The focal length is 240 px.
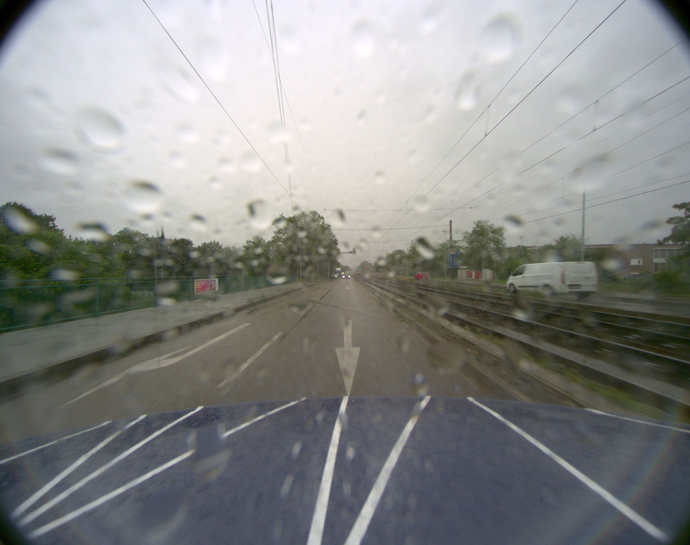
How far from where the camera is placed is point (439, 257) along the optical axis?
70.3 meters

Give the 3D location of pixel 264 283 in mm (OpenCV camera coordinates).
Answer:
(-8208, 800, 24183)

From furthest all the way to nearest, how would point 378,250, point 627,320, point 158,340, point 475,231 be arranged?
point 475,231, point 378,250, point 627,320, point 158,340

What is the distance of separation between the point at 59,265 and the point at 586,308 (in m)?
41.1

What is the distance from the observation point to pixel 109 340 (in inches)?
234

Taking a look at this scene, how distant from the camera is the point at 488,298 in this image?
13654mm

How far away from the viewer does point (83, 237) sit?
29548mm

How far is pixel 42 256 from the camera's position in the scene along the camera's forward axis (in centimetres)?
2675

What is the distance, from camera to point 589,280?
11307 millimetres

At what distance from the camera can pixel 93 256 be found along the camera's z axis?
28.2m

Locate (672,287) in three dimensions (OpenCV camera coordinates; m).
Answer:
(16.96, 0.65, 12.60)

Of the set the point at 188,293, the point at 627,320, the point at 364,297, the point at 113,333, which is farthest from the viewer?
the point at 364,297

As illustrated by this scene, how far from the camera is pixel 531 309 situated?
10.3m

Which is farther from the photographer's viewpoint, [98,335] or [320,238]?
[320,238]

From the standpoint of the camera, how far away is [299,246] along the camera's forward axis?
4935cm

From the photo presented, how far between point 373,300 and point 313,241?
125 feet

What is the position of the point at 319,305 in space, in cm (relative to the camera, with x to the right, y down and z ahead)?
(-138, 155, 1225)

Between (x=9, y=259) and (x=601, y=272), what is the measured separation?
47.4 meters

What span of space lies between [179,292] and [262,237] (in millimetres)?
60148

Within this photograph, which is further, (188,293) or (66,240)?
(66,240)

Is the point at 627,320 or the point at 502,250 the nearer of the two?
the point at 627,320

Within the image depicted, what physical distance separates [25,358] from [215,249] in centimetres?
7788

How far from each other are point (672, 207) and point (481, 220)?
3176cm
